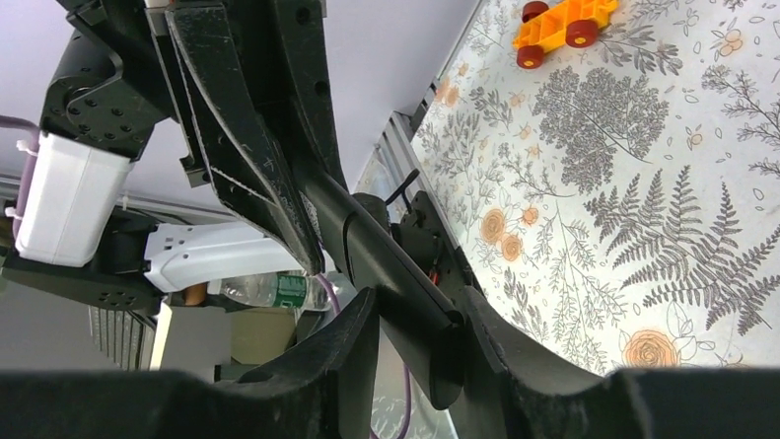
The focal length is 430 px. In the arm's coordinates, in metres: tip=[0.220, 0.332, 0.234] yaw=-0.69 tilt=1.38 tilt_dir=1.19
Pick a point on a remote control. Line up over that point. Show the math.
Remote control: pixel (394, 286)
Where the gripper would land: (731, 333)
Gap right in the picture ≈ 0.007 m (measured in the arm's xy plane; from this camera angle, the point appears left of the landing spot)
Gap up in the picture ≈ -0.001 m
Picture right, in the arm's axes = (cos(yaw), sin(yaw)) = (cos(-0.69), sin(-0.69)) = (0.771, -0.637)
Picture up, in the arm's axes = (-sin(yaw), cos(yaw)) = (0.637, 0.771)
Move = gap right × picture right + gap up × picture up = 0.007 × (0.771, -0.637) + (-0.001) × (0.637, 0.771) = (0.005, -0.005) m
Target = tip + move = (0.220, 0.332) + (0.005, -0.005) = (0.225, 0.327) m
Length of the move = √(0.005² + (-0.005)²) = 0.007 m
Lined up before the move (within 0.02 m)? 0.007 < 0.02, so yes
